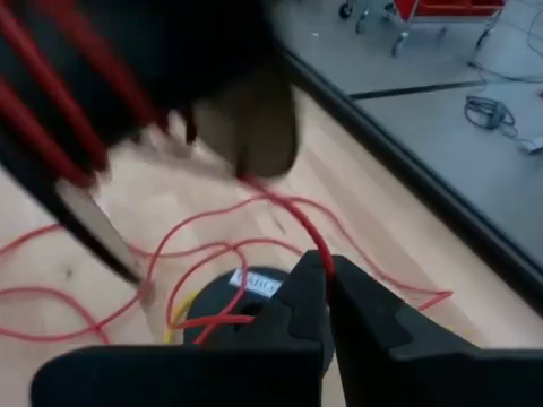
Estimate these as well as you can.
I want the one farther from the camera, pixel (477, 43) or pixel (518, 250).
pixel (477, 43)
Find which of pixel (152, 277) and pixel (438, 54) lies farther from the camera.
pixel (438, 54)
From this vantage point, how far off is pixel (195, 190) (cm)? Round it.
27
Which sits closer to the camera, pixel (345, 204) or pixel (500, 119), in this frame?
pixel (345, 204)
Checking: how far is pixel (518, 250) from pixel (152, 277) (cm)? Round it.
25
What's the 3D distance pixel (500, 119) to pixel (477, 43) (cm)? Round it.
140
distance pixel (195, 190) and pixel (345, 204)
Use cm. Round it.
11
